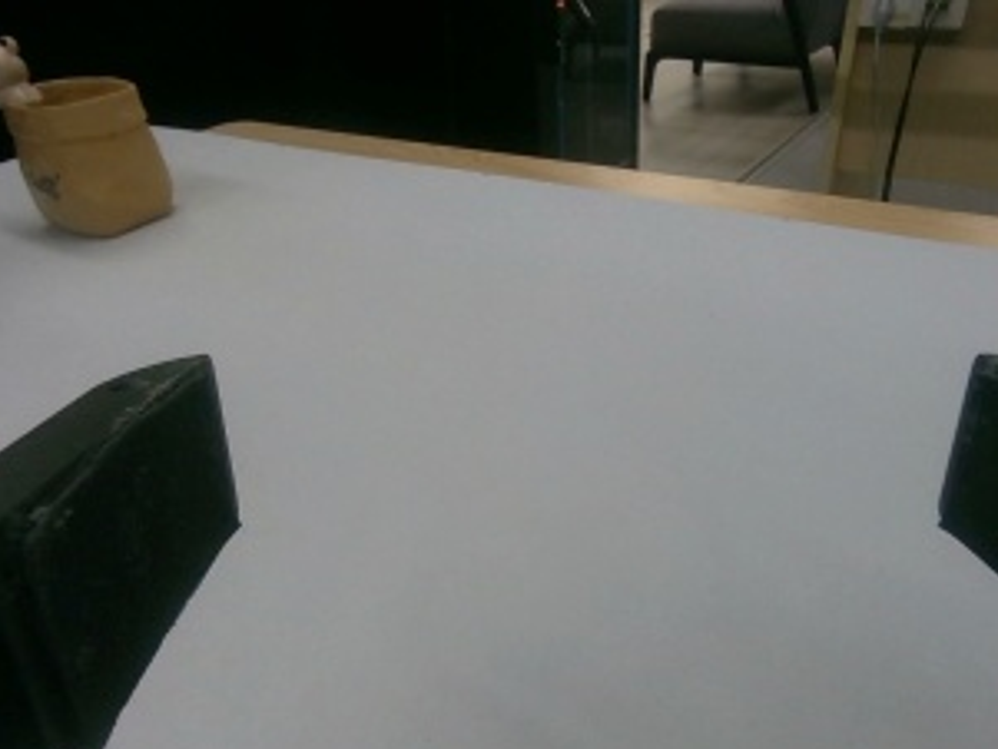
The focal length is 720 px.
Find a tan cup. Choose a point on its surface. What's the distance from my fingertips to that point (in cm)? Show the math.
Where the fingertips would meet: at (593, 439), depth: about 11.2 cm
Tan cup: at (84, 144), depth: about 40.2 cm
Forward = object depth - fingertip depth = 40.2 - 11.2 = 29.0 cm
Right of the fingertips: about -26.3 cm
Down from the fingertips: about -14.9 cm
Distance = sqrt(forward^2 + right^2 + down^2) = sqrt(29.0^2 + (-26.3)^2 + (-14.9)^2) = 41.9 cm
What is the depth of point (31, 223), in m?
0.462
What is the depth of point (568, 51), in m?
1.617
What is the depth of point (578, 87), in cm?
173.7
